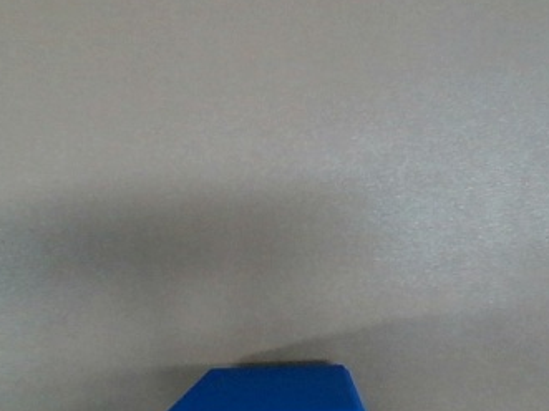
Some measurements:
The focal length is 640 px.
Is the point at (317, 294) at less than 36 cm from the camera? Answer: yes
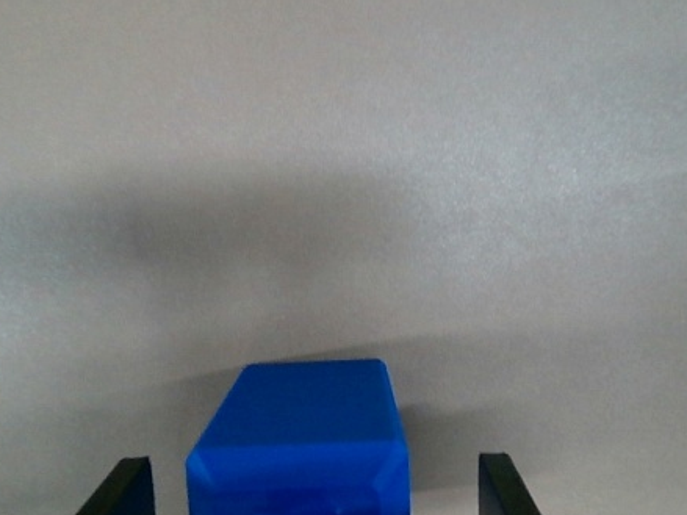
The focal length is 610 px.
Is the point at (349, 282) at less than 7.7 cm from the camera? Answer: no
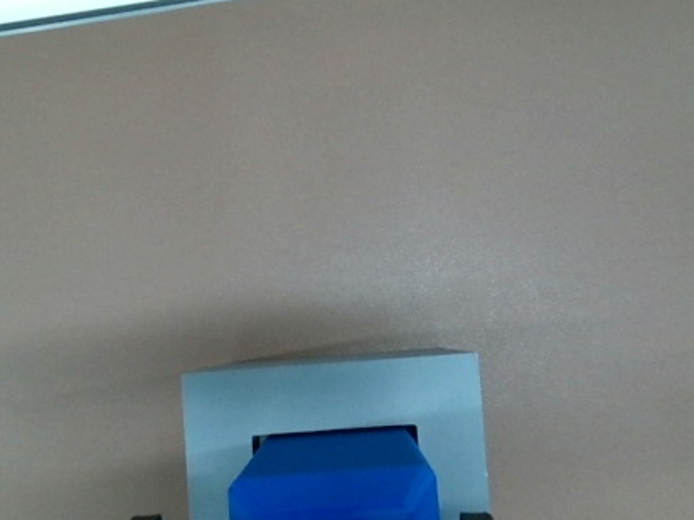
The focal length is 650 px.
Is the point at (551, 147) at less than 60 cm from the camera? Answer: yes
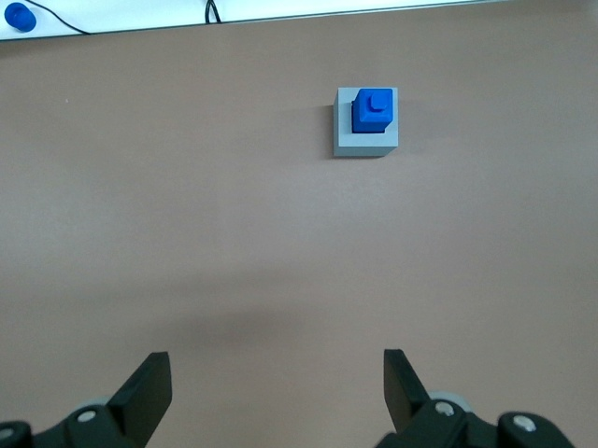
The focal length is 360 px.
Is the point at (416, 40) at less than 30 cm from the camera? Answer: no
